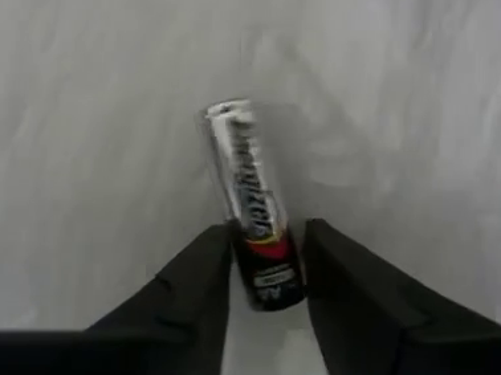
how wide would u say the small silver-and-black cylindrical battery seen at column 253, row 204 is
It measures about 1.2 cm.

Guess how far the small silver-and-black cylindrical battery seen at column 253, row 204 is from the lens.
It's about 9.2 cm away.

